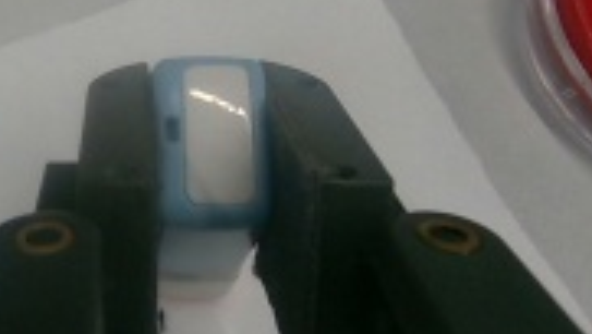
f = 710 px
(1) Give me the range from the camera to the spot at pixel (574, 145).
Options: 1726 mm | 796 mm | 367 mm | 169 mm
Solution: 169 mm
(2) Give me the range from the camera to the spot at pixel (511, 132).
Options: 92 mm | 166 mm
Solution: 166 mm
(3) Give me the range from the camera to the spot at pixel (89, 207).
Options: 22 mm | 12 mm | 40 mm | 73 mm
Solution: 73 mm
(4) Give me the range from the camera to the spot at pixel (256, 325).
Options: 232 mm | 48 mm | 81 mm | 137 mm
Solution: 137 mm
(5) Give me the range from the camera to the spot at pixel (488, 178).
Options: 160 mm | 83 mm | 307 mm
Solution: 160 mm
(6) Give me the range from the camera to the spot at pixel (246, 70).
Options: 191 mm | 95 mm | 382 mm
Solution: 95 mm
